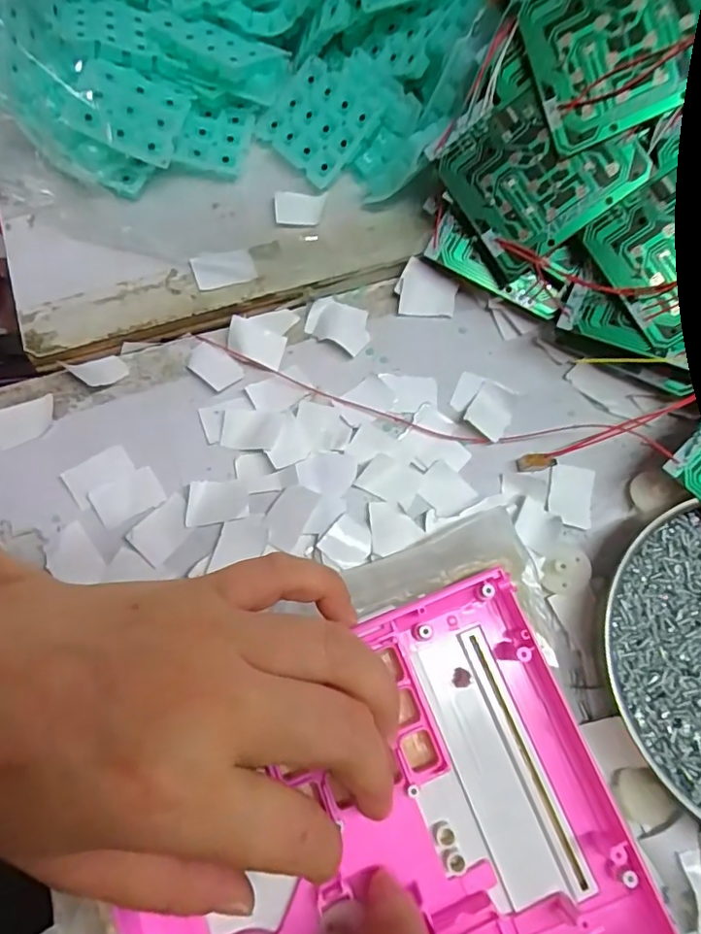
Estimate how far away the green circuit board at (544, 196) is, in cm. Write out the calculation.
Edges: (485, 247), (636, 135)
Actual span ≈ 8.6 cm
Apparent span = √((636 − 485)² + (247 − 135)²) = 188 px
Focal length ≈ 560 px
Distance from the camera = focal length × actual span / apparent span = 560 × 8.6 / 188 = 25.6 cm
